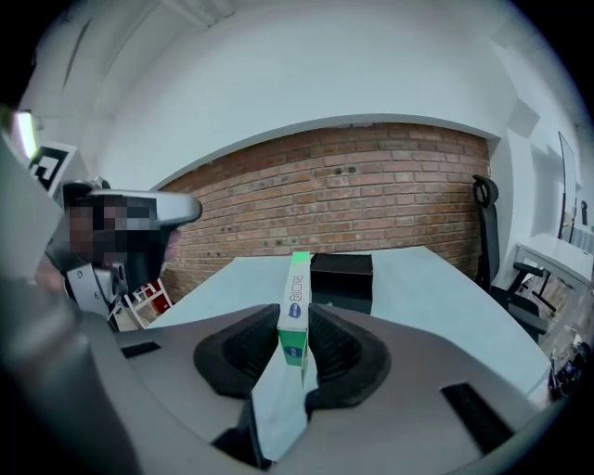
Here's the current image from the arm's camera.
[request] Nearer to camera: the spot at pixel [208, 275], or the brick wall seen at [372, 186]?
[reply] Closer: the brick wall seen at [372, 186]
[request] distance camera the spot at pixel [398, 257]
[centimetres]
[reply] Approximately 59.7 centimeters.
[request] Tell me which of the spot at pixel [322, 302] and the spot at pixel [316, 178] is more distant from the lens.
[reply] The spot at pixel [316, 178], by depth.
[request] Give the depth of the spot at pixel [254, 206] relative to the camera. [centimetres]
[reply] Its depth is about 81.0 centimeters.
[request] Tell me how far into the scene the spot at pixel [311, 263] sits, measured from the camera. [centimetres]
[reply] Its depth is about 56.6 centimeters.
